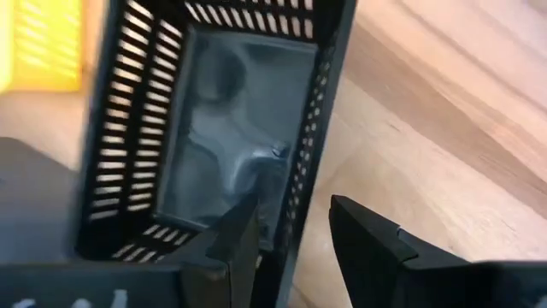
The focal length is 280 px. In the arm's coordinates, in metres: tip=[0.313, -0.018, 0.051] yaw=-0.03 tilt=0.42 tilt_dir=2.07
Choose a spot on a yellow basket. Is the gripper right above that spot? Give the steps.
Yellow basket: at (40, 22)
Where the gripper would land: (301, 199)
Error right in the picture: about -0.188 m
Error up in the picture: about 0.112 m
Picture right, in the arm's axes = (cos(yaw), sin(yaw)) = (cos(-0.03), sin(-0.03)) = (1.000, -0.030)
Picture up, in the arm's axes = (-sin(yaw), cos(yaw)) = (0.030, 1.000)
Move = error right * picture right + error up * picture up = -0.188 * (1.000, -0.030) + 0.112 * (0.030, 1.000) = (-0.185, 0.118) m
New position = tip + move = (0.313, -0.018) + (-0.185, 0.118) = (0.128, 0.100) m
Length of the move = sqrt((-0.185)^2 + 0.118^2) = 0.219 m
Lined up (within 0.02 m)? 0.219 >= 0.02, so no
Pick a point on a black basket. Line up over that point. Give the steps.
Black basket: at (219, 73)
Where the gripper would land: (301, 199)
Error right in the picture: about -0.060 m
Error up in the picture: about 0.073 m
Picture right, in the arm's axes = (cos(yaw), sin(yaw)) = (cos(-0.03), sin(-0.03)) = (1.000, -0.030)
Picture up, in the arm's axes = (-sin(yaw), cos(yaw)) = (0.030, 1.000)
Move = error right * picture right + error up * picture up = -0.060 * (1.000, -0.030) + 0.073 * (0.030, 1.000) = (-0.058, 0.075) m
New position = tip + move = (0.313, -0.018) + (-0.058, 0.075) = (0.255, 0.057) m
Length of the move = sqrt((-0.058)^2 + 0.075^2) = 0.095 m
Lined up to begin with (within 0.02 m)? 0.095 >= 0.02, so no
